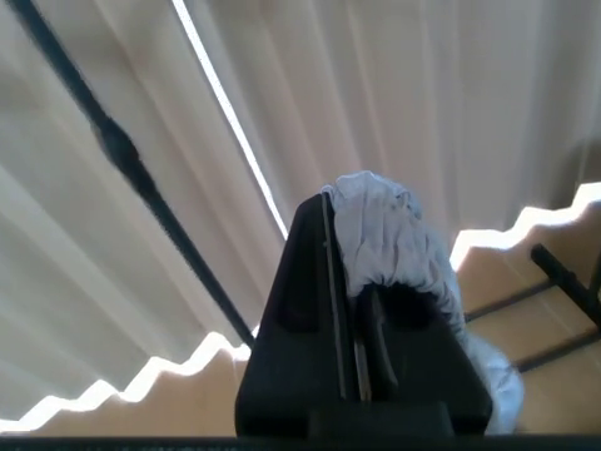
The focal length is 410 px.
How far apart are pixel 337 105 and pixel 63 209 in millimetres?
591

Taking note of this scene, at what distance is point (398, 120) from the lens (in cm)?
87.3

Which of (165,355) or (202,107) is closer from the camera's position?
(202,107)

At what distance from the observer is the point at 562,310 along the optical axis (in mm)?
1007

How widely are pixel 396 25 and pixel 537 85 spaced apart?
37.8 centimetres

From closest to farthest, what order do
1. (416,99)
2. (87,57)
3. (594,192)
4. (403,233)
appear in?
(403,233)
(87,57)
(416,99)
(594,192)

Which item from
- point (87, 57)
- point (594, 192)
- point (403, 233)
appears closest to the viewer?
point (403, 233)

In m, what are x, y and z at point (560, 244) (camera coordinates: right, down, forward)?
(0.728, 0.054, 1.123)

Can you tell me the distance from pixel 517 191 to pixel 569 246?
0.725 ft

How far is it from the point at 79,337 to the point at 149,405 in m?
0.304

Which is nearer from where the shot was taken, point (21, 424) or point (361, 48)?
point (361, 48)

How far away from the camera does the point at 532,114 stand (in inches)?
36.46

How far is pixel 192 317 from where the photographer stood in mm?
1145

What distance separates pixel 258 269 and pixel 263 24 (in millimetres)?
601

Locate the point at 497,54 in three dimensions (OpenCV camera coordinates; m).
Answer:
(0.400, -0.348, 0.817)

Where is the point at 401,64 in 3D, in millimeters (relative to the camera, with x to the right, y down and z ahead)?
(196, -315, 790)

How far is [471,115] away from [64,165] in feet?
2.787

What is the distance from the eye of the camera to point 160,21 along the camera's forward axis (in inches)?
25.42

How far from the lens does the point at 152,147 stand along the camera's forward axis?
78.0 cm

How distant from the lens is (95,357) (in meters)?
1.163

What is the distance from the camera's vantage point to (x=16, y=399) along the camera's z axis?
1.202 meters

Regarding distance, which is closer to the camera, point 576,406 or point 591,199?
point 576,406

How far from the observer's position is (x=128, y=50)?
677 millimetres
